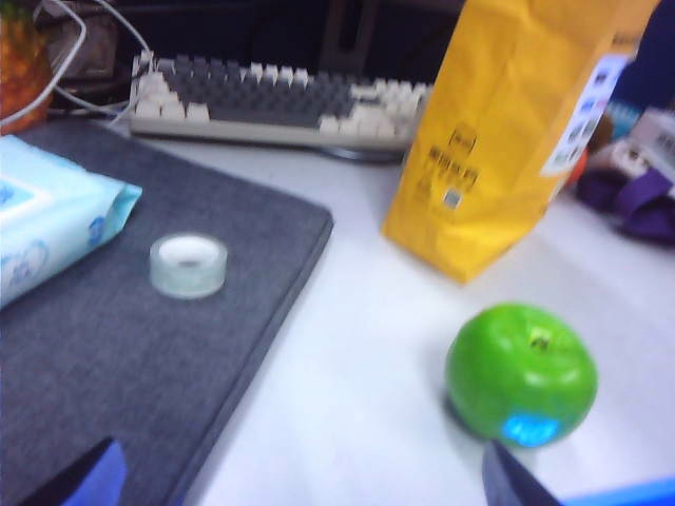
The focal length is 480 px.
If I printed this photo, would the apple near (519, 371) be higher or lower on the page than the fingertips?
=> higher
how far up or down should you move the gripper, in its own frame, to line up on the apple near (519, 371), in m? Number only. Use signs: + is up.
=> -0.092
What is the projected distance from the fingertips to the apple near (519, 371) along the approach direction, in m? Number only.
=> 0.122
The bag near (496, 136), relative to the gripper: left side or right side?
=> right
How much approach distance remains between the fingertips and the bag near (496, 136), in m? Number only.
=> 0.277
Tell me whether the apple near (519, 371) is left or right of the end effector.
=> right
